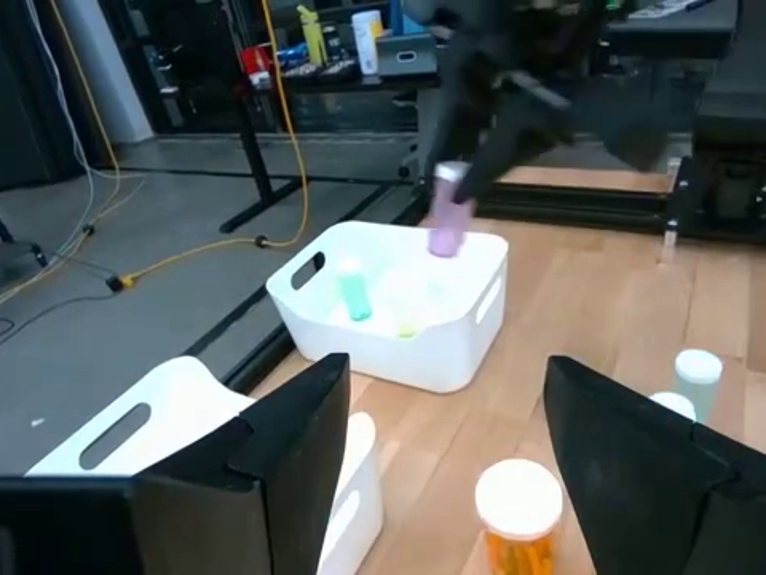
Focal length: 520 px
Q1. If the fingers spread to 9cm, is the white plastic bin at (x=484, y=304) narrow enough for them?
(1) No (2) Yes
A1. 1

Q2. Toward the white cap at (x=452, y=171), how far does the white plastic bin at (x=484, y=304) need to go in each camera direction: left/right, up/down, forward/back?
(1) 3.6cm to the left, 8.9cm up and 9.4cm back (2) 3.6cm to the left, 8.9cm down and 9.4cm back (3) 3.6cm to the right, 8.9cm up and 9.4cm back (4) 3.6cm to the right, 8.9cm down and 9.4cm back
A2. 1

